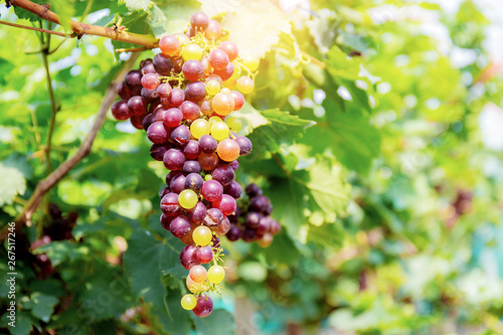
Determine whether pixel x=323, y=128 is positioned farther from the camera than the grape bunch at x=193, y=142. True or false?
True
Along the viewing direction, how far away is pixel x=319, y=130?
70.7 centimeters
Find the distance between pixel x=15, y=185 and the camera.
61.8 centimeters
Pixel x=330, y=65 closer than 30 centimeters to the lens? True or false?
False
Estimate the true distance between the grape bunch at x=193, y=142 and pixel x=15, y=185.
24.5 centimeters
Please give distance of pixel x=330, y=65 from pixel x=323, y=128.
10.2 centimeters
